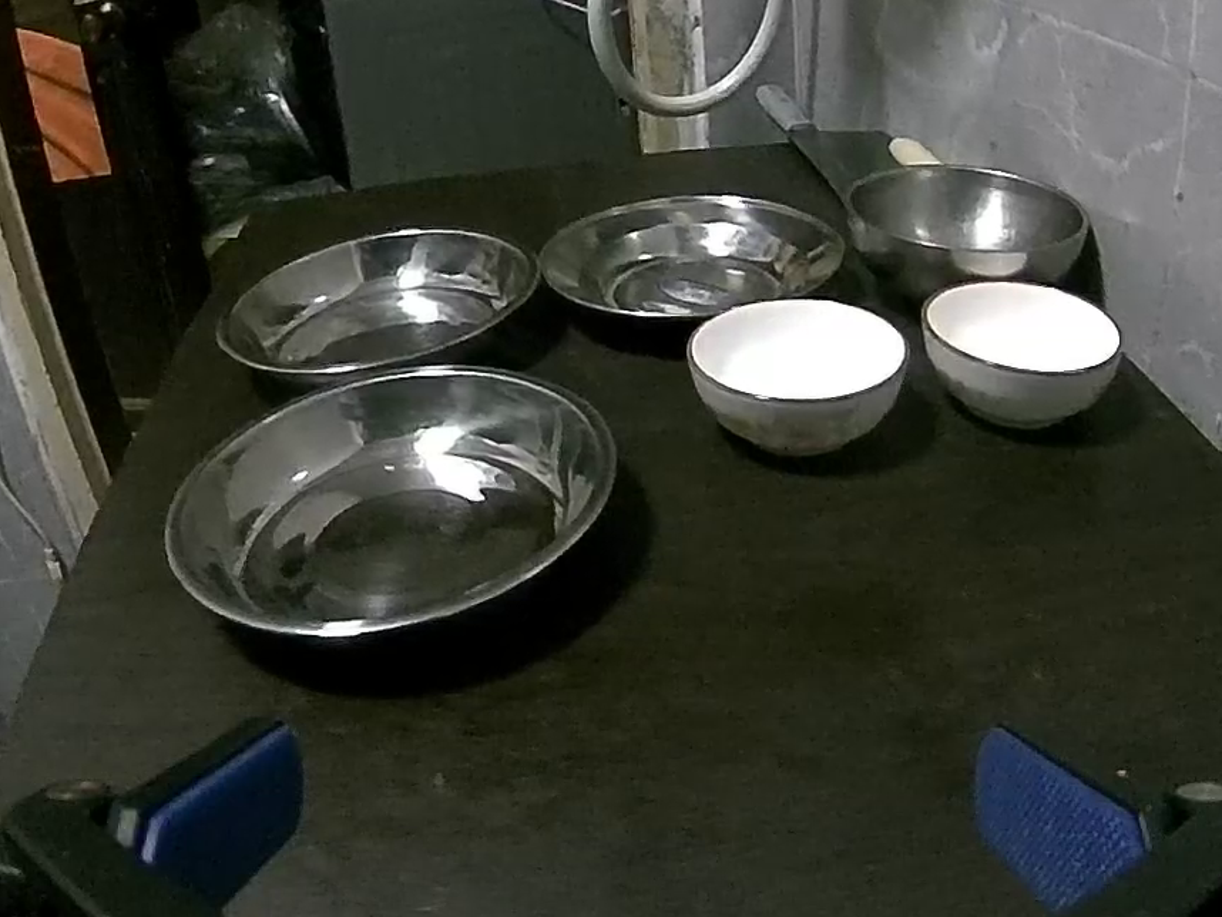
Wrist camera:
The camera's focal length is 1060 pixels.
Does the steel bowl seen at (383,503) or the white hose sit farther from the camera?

the white hose

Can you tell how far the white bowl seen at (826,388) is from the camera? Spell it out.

forty-two centimetres

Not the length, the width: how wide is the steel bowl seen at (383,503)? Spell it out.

sixteen centimetres

